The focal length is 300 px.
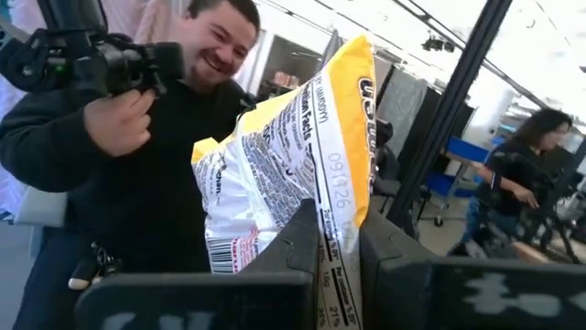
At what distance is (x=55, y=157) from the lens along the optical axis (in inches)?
14.98

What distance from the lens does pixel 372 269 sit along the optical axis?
0.064 metres

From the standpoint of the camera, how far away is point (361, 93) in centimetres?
8.9

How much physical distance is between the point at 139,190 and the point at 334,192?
572 millimetres

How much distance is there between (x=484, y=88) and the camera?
3.955 m

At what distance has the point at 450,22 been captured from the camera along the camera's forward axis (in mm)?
3750

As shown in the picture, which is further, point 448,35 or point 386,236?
point 448,35

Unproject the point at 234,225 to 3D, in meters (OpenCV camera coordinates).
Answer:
(-0.024, 0.025, 0.125)

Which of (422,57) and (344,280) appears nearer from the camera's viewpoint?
(344,280)

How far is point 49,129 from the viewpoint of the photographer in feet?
1.232

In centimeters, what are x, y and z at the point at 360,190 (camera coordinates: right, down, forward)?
(1.9, 0.7, 8.4)

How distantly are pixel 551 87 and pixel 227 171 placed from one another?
5199mm

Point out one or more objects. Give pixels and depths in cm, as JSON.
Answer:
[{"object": "yellow crinkly plastic noodle packet", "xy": [293, 170], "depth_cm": 10.2}]

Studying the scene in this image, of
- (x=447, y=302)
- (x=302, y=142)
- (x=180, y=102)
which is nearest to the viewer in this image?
(x=447, y=302)

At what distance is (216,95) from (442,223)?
3.659m

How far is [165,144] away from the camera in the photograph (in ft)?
1.828

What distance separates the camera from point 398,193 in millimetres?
702

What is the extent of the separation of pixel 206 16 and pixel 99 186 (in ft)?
1.204
